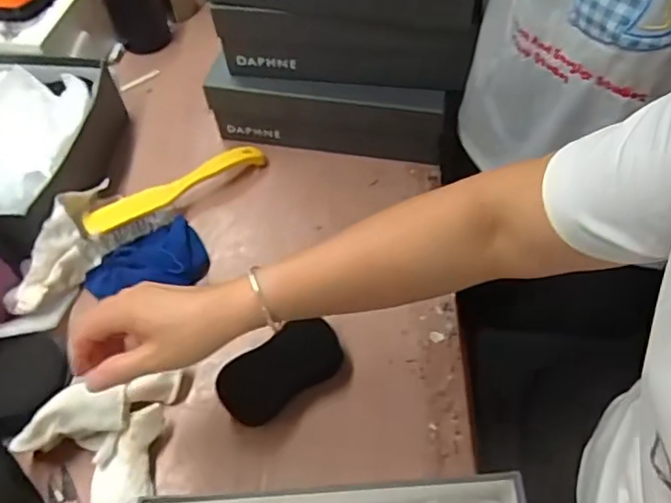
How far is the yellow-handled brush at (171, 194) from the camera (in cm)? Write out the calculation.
Opposite edges: (83, 227), (262, 151)
Actual span across the line of sight ≈ 23.5 cm
Span in pixels = √((262 − 83)² + (227 − 151)²) = 194 px
Focal length ≈ 570 px
Depth = focal length × actual span / span in pixels = 570 × 23.5 / 194 = 69.0 cm
